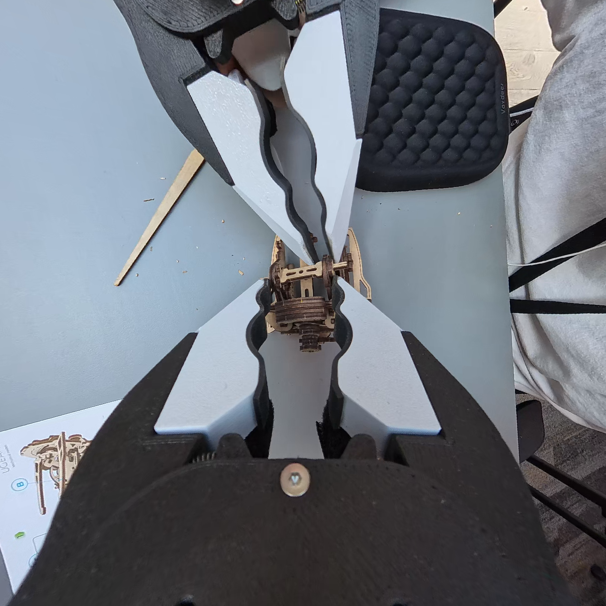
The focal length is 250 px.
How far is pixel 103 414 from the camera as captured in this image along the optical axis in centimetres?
16.9

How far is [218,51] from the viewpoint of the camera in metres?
0.098

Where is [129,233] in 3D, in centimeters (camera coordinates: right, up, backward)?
(-11.3, 4.6, -16.6)

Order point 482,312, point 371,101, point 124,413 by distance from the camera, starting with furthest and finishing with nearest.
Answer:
point 482,312, point 371,101, point 124,413

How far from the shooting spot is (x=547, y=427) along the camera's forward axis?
1434mm

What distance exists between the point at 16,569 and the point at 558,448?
2.234m

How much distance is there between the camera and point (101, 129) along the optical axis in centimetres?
15.7

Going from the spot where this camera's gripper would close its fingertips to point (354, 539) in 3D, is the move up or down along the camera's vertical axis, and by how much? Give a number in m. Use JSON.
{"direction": "down", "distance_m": 0.054}

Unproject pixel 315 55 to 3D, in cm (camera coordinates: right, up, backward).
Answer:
(0.5, 9.5, -9.7)

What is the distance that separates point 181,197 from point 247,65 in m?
0.088

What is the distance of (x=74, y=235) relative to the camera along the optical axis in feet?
0.517

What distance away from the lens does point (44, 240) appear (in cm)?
15.3

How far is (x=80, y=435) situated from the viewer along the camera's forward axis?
0.545ft

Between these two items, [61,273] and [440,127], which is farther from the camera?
[440,127]

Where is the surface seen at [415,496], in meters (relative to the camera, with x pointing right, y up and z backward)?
(0.021, -0.036, -0.048)

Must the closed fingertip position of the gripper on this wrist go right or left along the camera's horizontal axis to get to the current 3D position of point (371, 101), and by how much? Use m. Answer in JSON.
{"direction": "right", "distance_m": 0.052}

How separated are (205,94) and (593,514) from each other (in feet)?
9.439

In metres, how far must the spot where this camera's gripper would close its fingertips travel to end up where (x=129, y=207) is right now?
0.122

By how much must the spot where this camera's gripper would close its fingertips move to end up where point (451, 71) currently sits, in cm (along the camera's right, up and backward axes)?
(12.1, 17.4, -5.4)

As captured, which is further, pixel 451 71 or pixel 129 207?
pixel 451 71

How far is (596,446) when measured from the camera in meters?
1.588

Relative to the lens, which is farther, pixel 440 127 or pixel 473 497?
pixel 440 127

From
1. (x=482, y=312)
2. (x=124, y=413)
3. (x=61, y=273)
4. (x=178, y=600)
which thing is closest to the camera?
(x=178, y=600)

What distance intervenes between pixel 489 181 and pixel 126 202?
31.4cm

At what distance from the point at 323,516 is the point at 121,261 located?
0.184 m

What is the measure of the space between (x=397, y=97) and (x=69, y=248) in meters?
0.252

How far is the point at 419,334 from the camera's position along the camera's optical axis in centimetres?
24.1
